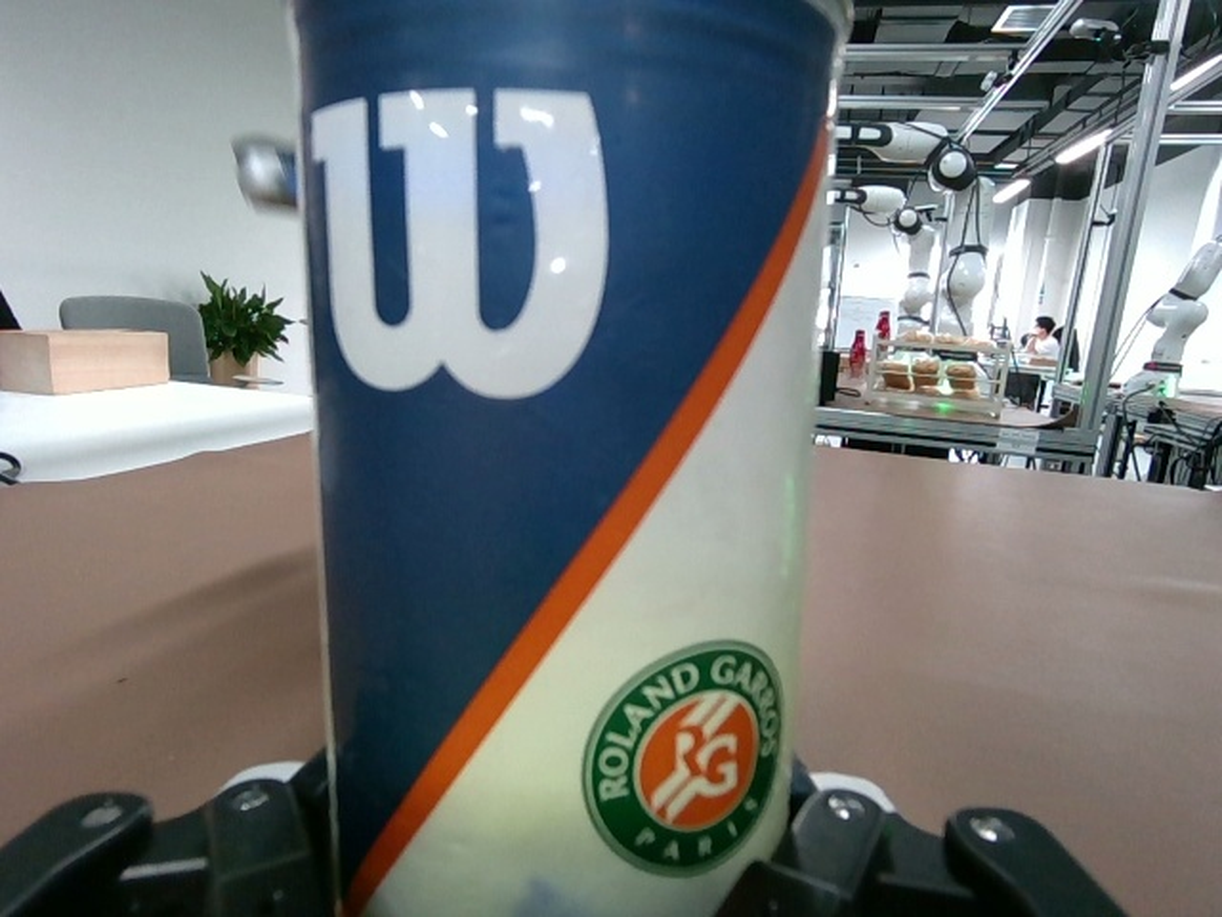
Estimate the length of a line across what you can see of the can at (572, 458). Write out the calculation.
Physical size ≈ 5.7 cm
Opposite edges: (319, 458), (806, 458)
Apparent size = 806 - 319 = 487 px
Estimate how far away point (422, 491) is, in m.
0.08
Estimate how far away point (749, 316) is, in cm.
7.8
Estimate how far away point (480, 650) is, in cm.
8.0
